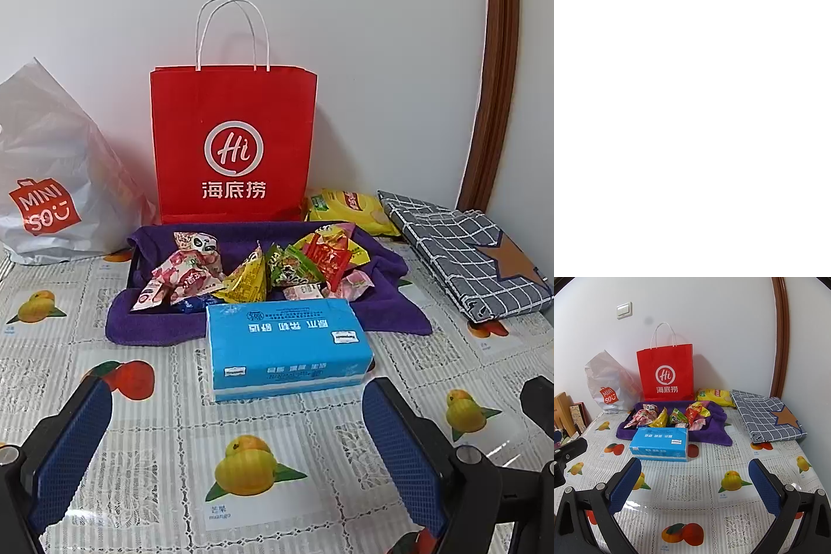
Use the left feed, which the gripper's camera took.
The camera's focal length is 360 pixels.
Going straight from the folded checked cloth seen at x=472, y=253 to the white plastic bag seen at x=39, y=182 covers 0.712 metres.
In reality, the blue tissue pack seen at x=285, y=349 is 0.094 metres wide.
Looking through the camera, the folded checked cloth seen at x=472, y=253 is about 0.554 metres away.
